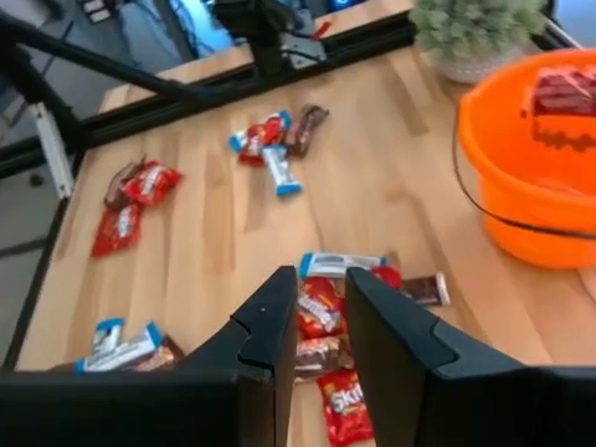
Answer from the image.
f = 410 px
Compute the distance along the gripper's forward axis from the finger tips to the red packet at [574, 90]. 10.6 in
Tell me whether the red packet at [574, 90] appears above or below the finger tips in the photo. above
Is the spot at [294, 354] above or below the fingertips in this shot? below
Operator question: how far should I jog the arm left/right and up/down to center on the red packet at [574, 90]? right by 9.2 in; up by 1.6 in
